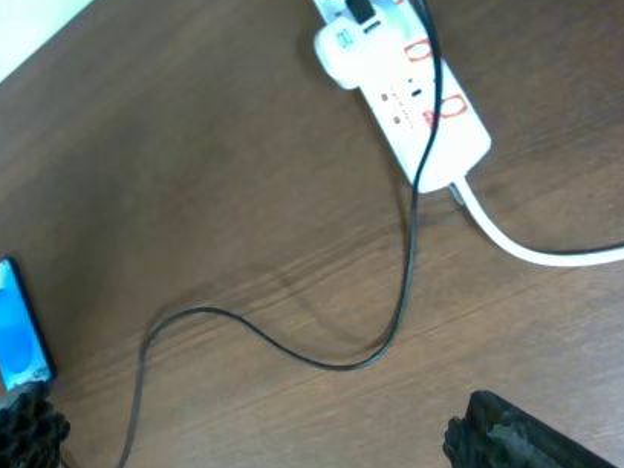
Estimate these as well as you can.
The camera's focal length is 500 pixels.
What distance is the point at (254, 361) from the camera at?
It's 44.6 centimeters away.
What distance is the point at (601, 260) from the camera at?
It's 36.7 centimeters away.
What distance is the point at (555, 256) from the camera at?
It's 37.4 centimeters away.
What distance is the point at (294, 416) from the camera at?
It's 42.9 centimeters away.
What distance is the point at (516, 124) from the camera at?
It's 39.8 centimeters away.
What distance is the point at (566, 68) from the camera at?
It's 39.1 centimeters away.
